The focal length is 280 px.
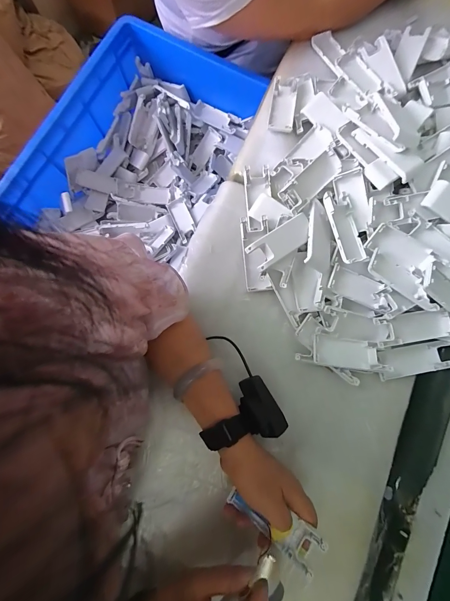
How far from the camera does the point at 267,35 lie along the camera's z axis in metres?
0.47

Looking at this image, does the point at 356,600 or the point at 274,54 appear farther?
the point at 274,54

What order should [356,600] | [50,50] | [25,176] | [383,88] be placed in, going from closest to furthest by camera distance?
[356,600], [383,88], [25,176], [50,50]

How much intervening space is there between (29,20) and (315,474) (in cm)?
172.1

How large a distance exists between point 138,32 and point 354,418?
0.81 m

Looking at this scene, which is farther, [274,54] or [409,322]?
[274,54]

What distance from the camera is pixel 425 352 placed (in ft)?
1.28

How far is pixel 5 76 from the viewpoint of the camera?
116.5 cm

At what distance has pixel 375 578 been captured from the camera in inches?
13.89

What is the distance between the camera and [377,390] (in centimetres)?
38.9

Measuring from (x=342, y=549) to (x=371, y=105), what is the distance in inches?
22.95

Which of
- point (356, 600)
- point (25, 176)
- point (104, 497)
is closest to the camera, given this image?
point (104, 497)

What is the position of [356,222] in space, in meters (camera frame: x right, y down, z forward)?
(0.190, -0.113, 0.409)

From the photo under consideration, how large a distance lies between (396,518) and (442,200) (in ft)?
1.38

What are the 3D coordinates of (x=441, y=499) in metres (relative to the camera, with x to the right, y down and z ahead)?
(0.285, 0.262, 0.373)

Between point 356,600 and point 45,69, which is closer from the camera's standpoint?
point 356,600

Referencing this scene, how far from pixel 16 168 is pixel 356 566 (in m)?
0.82

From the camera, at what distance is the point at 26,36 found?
43.66 inches

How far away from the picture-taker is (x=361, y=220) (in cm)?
40.7

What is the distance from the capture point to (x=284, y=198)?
16.33 inches

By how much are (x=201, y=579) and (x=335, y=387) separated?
0.27 metres

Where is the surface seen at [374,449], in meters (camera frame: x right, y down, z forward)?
(0.200, 0.200, 0.379)

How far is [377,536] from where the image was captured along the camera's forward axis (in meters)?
0.36
